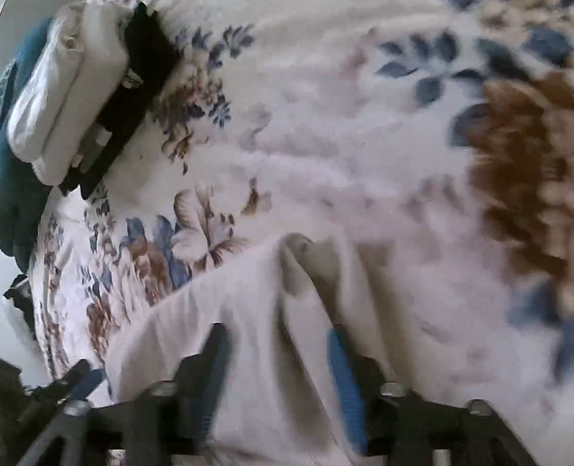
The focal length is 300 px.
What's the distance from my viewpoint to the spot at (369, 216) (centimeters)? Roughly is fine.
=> Approximately 20 centimeters.
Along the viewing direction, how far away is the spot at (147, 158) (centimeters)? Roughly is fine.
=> I'd say 38 centimeters.
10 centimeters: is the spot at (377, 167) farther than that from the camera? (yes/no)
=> yes
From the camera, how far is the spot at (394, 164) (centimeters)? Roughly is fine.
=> 19 centimeters.
